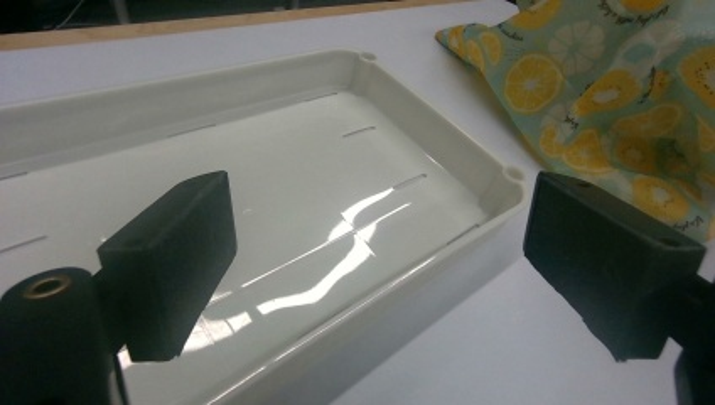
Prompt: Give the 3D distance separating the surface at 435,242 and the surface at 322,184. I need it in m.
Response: About 0.088 m.

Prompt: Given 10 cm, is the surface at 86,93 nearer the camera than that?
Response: Nope.

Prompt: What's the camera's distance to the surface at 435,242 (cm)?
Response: About 24.6 cm.

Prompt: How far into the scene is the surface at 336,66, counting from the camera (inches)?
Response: About 12.9 in.

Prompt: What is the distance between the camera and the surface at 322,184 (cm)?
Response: About 26.1 cm.

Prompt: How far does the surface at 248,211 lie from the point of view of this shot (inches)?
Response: About 9.2 in.

